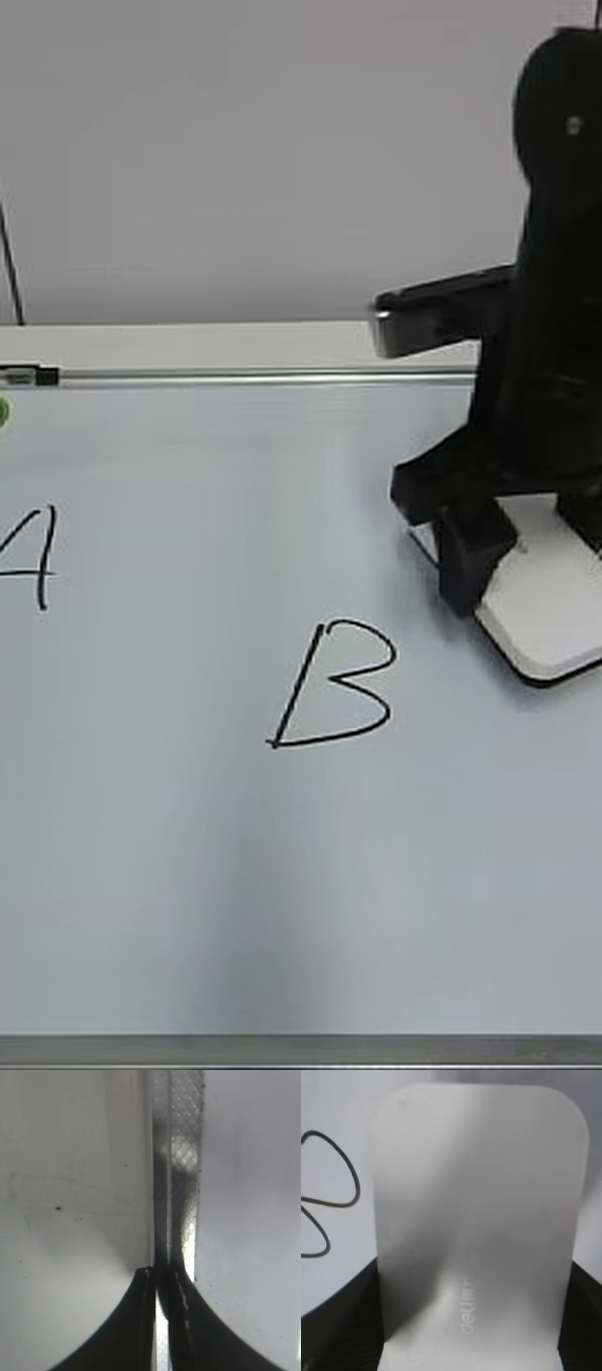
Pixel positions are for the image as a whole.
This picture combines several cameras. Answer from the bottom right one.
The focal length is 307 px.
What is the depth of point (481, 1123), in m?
0.084
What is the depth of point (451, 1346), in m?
0.103
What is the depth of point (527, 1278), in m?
0.096
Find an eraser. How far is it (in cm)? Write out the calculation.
Position in the image: (480, 1227)
Edges: (376, 1227), (575, 1227)
Size in pixels = 575 - 376 = 199 px
Actual size ≈ 6.0 cm
Distance = focal length * actual size / size in pixels = 307 * 6.0 / 199 = 9.3 cm
